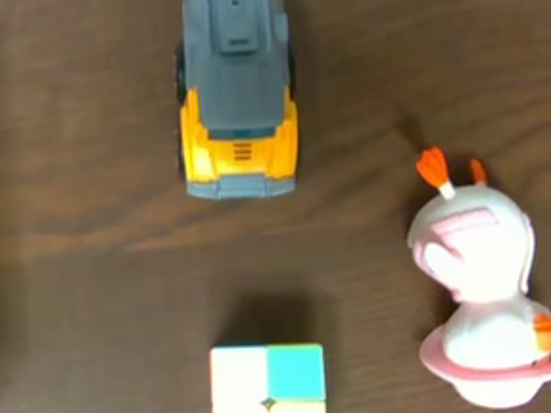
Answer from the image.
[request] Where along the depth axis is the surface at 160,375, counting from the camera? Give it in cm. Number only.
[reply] 31.7
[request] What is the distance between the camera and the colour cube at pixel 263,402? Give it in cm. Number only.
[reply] 27.1
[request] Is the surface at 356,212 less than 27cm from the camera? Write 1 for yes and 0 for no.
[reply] 0
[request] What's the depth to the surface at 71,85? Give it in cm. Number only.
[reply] 35.3
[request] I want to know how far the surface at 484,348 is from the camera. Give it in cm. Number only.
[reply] 29.4
